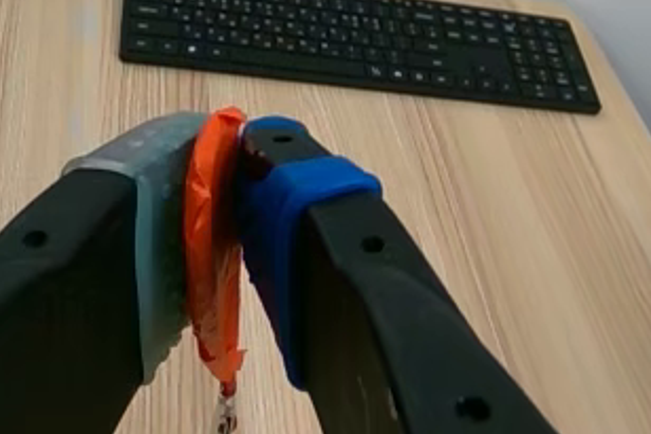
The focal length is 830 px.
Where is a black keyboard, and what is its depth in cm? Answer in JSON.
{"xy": [360, 30], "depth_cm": 70.4}
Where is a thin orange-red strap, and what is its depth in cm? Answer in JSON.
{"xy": [214, 263], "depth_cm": 11.8}
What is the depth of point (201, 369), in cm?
47.2
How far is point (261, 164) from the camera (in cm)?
11.2
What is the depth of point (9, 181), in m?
0.530
